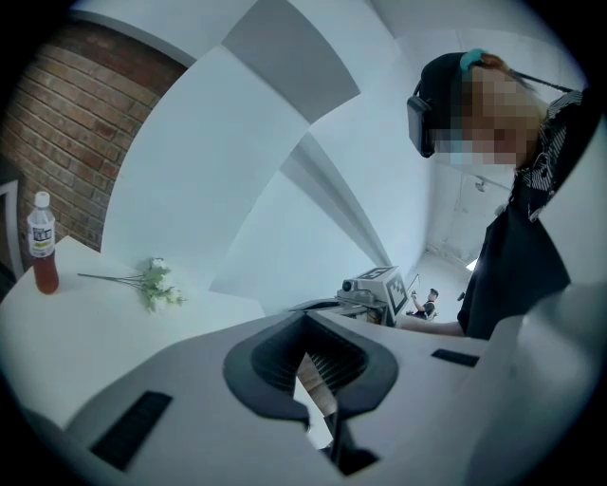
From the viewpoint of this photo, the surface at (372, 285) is 19.7 cm away.
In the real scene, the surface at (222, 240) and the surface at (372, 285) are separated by 45.6 cm, point to point.
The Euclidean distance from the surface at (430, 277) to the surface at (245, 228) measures 462.0 cm.
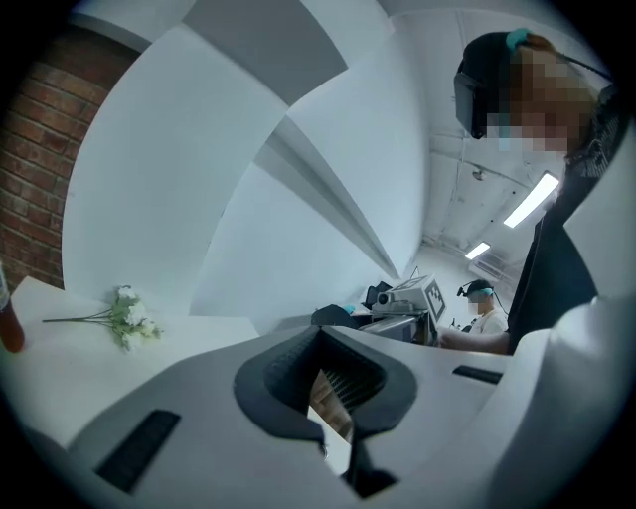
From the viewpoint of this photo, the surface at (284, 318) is 102.0 cm away.
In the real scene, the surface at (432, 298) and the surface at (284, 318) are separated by 101.4 cm, point to point.
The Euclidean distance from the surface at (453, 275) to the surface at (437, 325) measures 486.6 cm.
